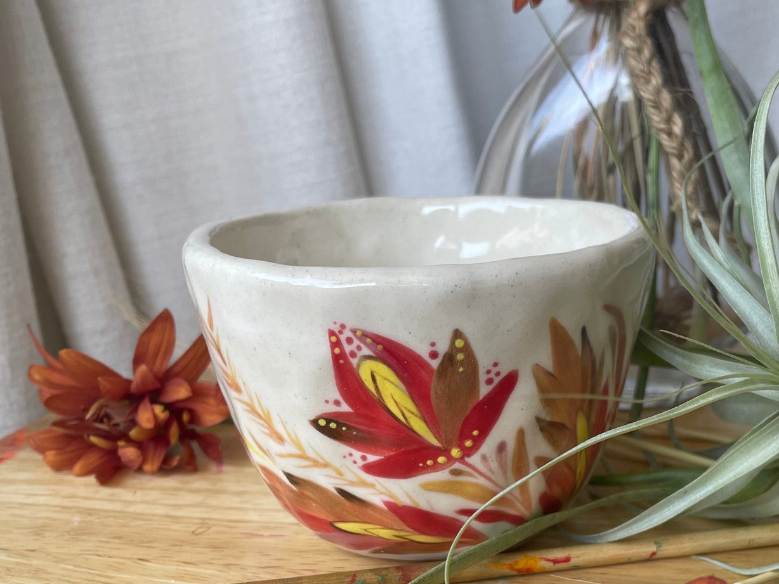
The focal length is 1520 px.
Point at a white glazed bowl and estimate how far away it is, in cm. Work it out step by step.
Location: (419, 354)
Endpoints: (217, 376), (635, 332)
Size in the image = sqrt((635 - 217)^2 + (376 - 332)^2) = 420 px
True size: about 9.2 cm
Depth = focal length * true size / size in the image = 1520 * 9.2 / 420 = 33.3 cm
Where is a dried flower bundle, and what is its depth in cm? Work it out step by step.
Location: (129, 408)
Endpoints: (28, 440), (221, 396)
Size in the image = sqrt((221 - 28)^2 + (440 - 396)^2) = 198 px
True size: about 5.5 cm
Depth = focal length * true size / size in the image = 1520 * 5.5 / 198 = 42.2 cm
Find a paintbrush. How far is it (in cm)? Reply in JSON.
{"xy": [417, 567], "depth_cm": 34.7}
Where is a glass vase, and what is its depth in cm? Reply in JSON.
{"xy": [622, 104], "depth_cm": 42.3}
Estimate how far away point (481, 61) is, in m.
0.56
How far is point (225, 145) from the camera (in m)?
0.53
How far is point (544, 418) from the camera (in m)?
0.34
